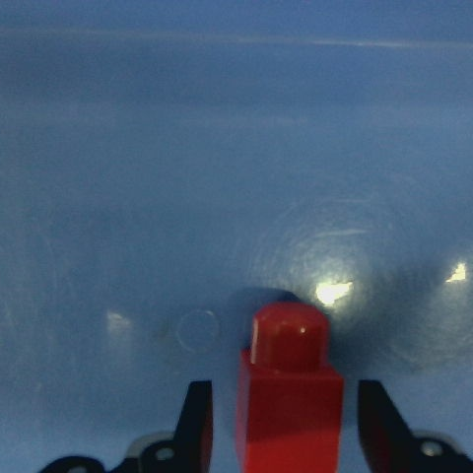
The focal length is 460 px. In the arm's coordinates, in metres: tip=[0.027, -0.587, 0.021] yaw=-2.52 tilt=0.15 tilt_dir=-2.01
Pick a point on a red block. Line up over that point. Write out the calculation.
Red block: pixel (290, 394)
Going straight down, the gripper lands at: (290, 402)
Error right in the image: about -0.003 m
Error up in the image: about 0.010 m
Image right, in the arm's axes = (cos(yaw), sin(yaw)) = (cos(-2.52), sin(-2.52)) = (-0.813, -0.582)
Image up, in the arm's axes = (-sin(yaw), cos(yaw)) = (0.582, -0.813)
Move = error right * image right + error up * image up = -0.003 * (-0.813, -0.582) + 0.010 * (0.582, -0.813) = (0.008, -0.006) m
Target = tip + move = (0.027, -0.587) + (0.008, -0.006) = (0.035, -0.593) m
Length of the move = sqrt(0.008^2 + (-0.006)^2) = 0.010 m
Lined up before moving (within 0.02 m)? 0.010 < 0.02, so yes
